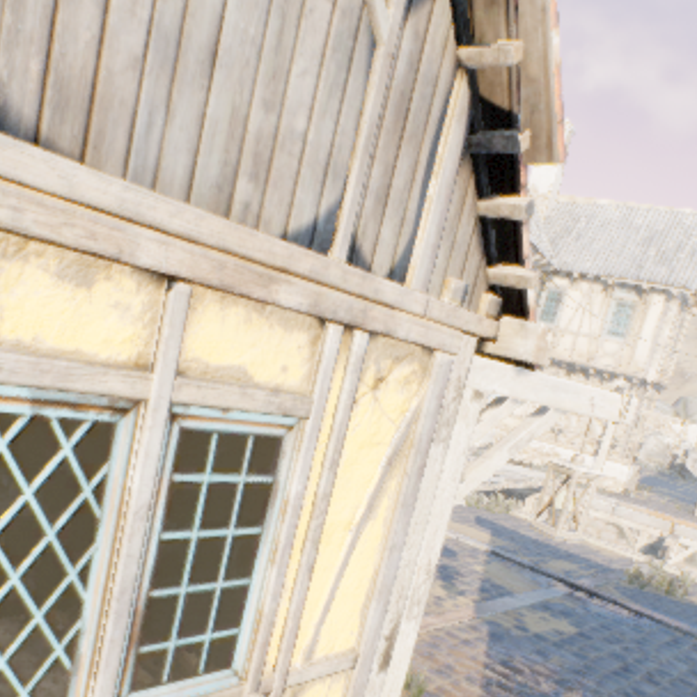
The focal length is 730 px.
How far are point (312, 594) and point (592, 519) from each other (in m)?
20.7

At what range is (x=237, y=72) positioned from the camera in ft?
9.34

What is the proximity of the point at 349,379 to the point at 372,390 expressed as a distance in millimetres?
250

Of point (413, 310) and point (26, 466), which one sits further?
point (413, 310)

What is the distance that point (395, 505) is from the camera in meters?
4.05

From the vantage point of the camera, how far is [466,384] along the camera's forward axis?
4347 millimetres

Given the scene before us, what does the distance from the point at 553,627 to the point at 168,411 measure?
754 centimetres

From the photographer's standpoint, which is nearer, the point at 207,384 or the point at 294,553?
the point at 207,384

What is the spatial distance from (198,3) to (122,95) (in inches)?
16.7

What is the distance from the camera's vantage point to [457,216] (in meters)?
4.02

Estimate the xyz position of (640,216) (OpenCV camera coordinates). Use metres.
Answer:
(10.46, -4.40, 27.73)

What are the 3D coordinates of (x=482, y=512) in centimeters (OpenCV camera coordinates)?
(290, 360, 1545)

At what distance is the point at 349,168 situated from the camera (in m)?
3.35

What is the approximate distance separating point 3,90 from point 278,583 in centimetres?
225

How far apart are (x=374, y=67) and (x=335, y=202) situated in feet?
1.83

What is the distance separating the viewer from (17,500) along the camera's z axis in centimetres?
240

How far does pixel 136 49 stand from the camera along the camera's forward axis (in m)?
2.54

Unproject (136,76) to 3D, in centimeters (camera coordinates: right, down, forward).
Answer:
(-67, -83, 256)

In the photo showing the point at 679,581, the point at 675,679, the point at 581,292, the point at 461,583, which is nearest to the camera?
the point at 675,679

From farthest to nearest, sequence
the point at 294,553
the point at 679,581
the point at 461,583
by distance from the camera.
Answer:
the point at 679,581 > the point at 461,583 > the point at 294,553

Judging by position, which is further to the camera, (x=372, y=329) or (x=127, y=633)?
(x=372, y=329)

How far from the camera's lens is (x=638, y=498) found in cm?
2521

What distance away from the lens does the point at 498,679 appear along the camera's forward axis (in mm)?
6681
